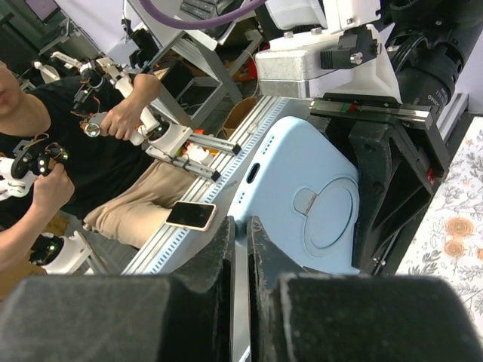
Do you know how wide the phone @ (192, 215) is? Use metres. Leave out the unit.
0.078
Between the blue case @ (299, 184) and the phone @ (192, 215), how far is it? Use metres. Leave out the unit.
0.698
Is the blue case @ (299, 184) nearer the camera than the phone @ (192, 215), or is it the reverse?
blue case
